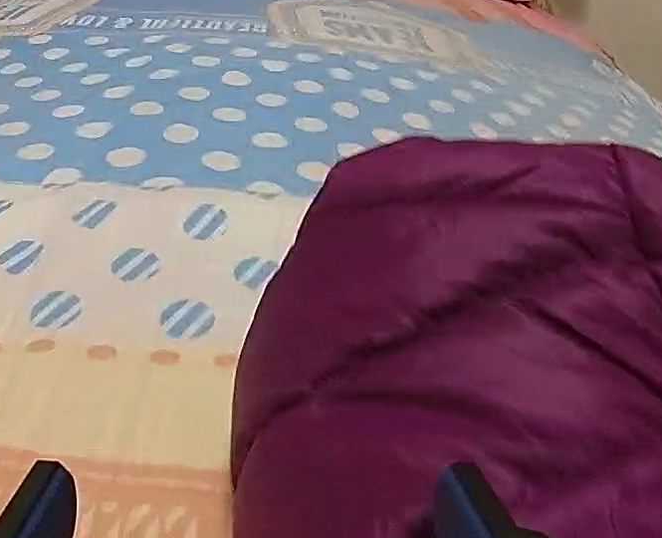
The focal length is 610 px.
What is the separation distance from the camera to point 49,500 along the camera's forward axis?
88 mm

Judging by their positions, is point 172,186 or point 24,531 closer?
point 24,531

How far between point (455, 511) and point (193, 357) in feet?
0.741

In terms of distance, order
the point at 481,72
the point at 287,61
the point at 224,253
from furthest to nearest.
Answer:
1. the point at 481,72
2. the point at 287,61
3. the point at 224,253

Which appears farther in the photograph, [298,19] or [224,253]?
[298,19]

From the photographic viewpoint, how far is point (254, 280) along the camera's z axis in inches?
14.21

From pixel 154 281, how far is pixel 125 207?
7.7 cm

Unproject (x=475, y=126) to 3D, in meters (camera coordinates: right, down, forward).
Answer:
(0.153, -0.149, 0.622)

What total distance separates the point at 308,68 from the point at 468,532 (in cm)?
63.7

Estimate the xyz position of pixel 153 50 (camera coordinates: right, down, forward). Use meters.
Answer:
(-0.197, -0.255, 0.659)

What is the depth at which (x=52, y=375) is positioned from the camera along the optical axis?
0.277 meters

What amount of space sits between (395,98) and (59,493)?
1.977 feet

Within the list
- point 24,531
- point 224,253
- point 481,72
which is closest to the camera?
point 24,531

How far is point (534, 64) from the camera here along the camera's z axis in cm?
89.3

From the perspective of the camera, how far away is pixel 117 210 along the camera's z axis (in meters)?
0.391

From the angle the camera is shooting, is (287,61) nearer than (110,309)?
No

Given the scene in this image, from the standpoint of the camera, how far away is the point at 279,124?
0.540m

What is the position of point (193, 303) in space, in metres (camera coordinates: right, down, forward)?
(-0.076, 0.019, 0.336)

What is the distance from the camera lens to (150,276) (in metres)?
0.346

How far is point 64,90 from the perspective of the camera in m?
0.542

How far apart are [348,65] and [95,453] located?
1.863 ft

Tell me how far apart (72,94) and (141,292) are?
30.5 centimetres

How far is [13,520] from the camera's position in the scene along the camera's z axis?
0.080 m
